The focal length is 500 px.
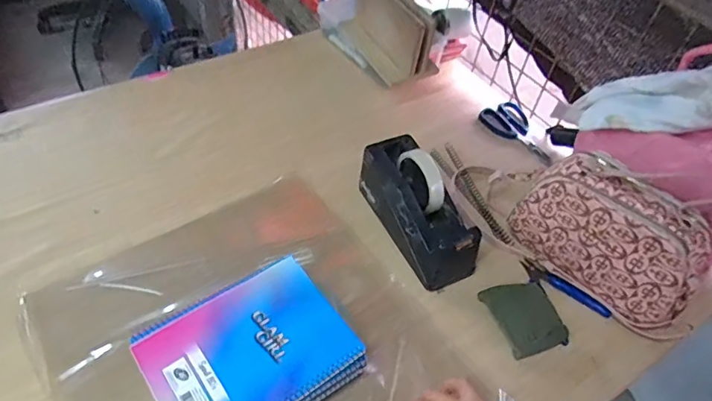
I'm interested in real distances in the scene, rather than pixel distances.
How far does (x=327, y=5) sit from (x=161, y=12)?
1.531 ft

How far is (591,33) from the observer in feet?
2.674

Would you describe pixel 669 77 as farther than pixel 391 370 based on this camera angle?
Yes

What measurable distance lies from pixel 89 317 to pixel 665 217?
691 millimetres

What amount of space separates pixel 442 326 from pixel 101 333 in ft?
1.349

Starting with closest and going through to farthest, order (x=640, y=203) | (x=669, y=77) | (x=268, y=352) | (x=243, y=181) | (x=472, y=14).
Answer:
(x=268, y=352) < (x=640, y=203) < (x=669, y=77) < (x=243, y=181) < (x=472, y=14)

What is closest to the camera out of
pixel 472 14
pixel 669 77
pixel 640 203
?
pixel 640 203

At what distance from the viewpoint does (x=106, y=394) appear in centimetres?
54.5

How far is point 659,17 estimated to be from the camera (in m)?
0.710

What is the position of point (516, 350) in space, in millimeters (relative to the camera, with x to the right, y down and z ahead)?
(192, 180, 594)

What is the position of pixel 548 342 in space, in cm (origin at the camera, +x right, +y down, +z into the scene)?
(22.8, 16.8, 58.6)

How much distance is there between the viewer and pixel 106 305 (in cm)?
60.5

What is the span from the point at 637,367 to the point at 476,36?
2.247 feet

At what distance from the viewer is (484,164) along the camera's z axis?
859 millimetres

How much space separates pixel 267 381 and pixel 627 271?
449 millimetres

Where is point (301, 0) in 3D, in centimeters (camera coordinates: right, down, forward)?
(-16.8, -61.3, 152.0)

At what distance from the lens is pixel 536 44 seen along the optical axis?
2.990ft

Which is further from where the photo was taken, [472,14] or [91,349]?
[472,14]

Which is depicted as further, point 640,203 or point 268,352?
point 640,203

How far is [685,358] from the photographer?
0.833 metres

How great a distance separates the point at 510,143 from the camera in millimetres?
882

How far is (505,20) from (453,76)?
0.554 feet

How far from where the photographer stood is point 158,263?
63.6cm
